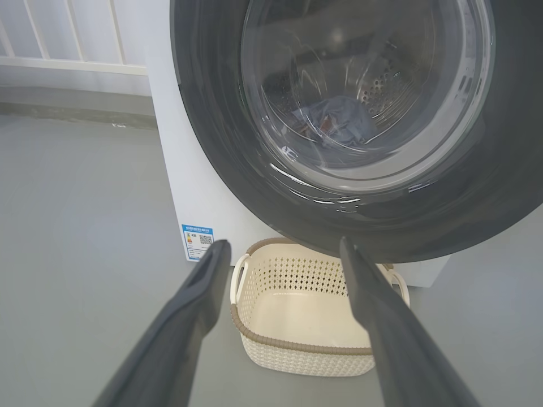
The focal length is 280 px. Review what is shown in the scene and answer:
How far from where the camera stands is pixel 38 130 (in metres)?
1.110

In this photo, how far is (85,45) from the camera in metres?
1.097

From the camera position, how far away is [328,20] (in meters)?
0.341

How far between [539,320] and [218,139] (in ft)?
2.535

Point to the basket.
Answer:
(248,330)

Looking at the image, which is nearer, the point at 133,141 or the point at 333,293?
the point at 333,293

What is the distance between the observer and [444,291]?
0.606 meters

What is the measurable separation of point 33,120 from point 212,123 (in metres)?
1.222

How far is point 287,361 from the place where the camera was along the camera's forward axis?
0.417m

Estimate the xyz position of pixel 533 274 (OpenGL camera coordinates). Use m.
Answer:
(0.690, -0.189, -0.647)

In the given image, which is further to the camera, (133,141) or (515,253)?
(133,141)

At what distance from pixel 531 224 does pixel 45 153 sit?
1684 millimetres

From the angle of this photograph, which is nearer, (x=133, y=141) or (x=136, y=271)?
(x=136, y=271)

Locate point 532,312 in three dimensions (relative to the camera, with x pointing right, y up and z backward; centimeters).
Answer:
(59.2, -25.1, -55.7)

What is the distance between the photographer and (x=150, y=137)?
110.7 cm

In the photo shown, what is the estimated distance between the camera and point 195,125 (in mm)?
413

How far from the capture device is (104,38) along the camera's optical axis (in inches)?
42.15

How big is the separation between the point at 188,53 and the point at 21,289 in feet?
1.983

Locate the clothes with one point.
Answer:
(335,118)
